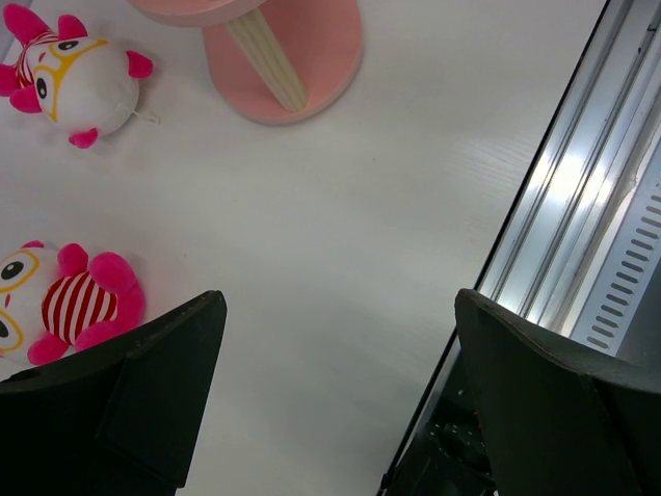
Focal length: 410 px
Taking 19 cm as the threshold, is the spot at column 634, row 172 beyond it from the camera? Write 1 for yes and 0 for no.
1
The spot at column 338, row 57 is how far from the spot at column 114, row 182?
30.9 cm.
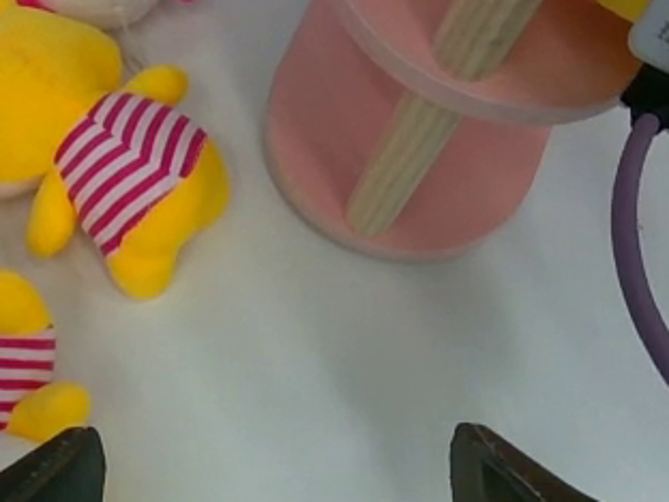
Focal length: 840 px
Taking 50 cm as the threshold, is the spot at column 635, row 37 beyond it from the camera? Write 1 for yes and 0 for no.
0
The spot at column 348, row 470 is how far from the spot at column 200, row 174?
19.0 cm.
